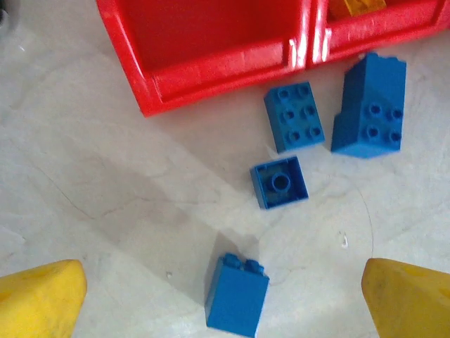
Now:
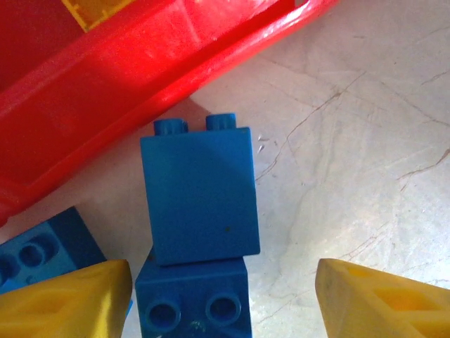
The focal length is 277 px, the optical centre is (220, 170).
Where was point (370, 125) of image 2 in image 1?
[437, 96]
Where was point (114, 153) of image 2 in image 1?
[324, 73]
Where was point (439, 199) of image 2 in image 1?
out of view
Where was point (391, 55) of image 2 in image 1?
[449, 69]
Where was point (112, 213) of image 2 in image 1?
[316, 99]
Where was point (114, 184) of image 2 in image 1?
[320, 86]
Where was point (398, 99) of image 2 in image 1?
out of view
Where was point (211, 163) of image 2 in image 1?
[391, 69]
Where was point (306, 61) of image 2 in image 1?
[412, 61]
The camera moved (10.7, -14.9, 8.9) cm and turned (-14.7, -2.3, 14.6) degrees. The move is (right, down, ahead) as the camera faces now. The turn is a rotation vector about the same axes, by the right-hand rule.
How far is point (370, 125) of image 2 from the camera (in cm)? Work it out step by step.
Same point in image 1: (437, 96)
Lens distortion: small
With the camera's turn undone = (437, 96) rotated by (14.7, 2.3, -14.6) degrees = (448, -59)
Shift in y = -59 - 125 = -184 px
Pixels from centre = -59 - 170 = -229 px
Depth = (focal length * move down - pixels from centre * move ahead) / shift = (277 * (-14.9) - (-229) * 8.9) / (-184) = (-4127.3 - (-2038.1)) / (-184) = -2089.2 / (-184) = 11.4 cm
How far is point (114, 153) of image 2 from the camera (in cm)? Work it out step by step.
Same point in image 1: (324, 73)
Lens distortion: small
With the camera's turn undone = (324, 73) rotated by (14.7, 2.3, -14.6) degrees = (311, -49)
Shift in y = -49 - 153 = -202 px
Pixels from centre = -49 - 170 = -219 px
Depth = (focal length * move down - pixels from centre * move ahead) / shift = (277 * (-14.9) - (-219) * 8.9) / (-202) = (-4127.3 - (-1949.1)) / (-202) = -2178.2 / (-202) = 10.8 cm
